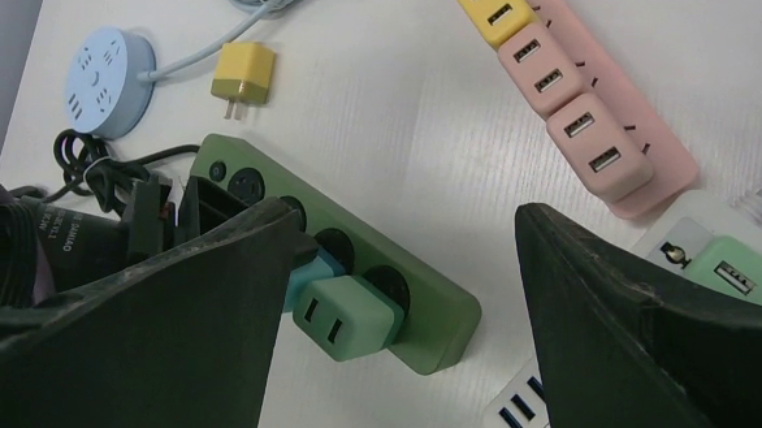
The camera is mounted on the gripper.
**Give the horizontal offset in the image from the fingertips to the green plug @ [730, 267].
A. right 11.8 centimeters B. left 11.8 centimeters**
A

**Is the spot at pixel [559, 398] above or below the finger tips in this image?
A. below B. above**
A

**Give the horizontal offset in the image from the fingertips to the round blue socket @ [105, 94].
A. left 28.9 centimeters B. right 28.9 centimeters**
A

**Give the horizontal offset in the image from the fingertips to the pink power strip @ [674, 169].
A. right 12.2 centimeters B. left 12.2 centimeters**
A

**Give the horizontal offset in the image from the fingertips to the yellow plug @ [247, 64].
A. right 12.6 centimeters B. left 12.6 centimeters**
B

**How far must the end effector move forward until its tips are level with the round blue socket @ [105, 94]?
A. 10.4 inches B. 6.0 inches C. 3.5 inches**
A

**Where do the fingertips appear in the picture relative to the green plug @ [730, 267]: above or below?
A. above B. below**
A

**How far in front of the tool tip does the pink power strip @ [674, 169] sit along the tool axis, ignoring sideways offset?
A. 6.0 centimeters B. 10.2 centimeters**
A

